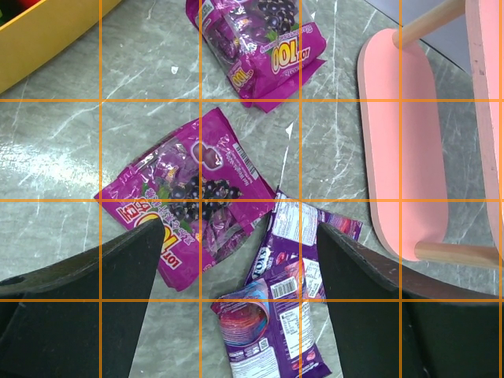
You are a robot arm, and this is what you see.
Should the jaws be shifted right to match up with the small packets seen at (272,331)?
Yes.
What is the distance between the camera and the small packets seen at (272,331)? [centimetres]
By my estimate, the small packets seen at (272,331) are 37.7 centimeters from the camera.
